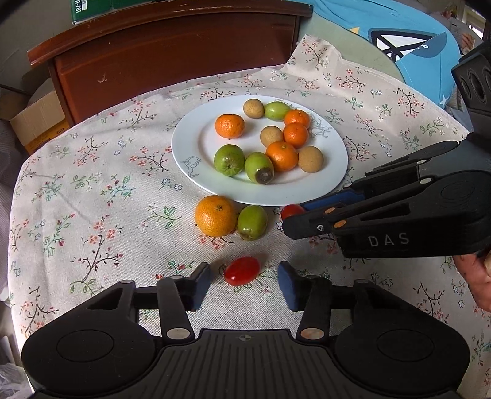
I'm curious how wide the small green fruit near (253, 218) is. Roughly is fine. Tell me briefly.
=> About 24 mm, judging by the image.
For the small red oval tomato near (242, 270) and the white plate near (196, 141), whose distance to the camera is larger? Tell me briefly.
=> Farther: the white plate
How wide must the gripper open to fit around the small red oval tomato near (242, 270)? Roughly is fine. Tell me briefly.
=> 19 mm or so.
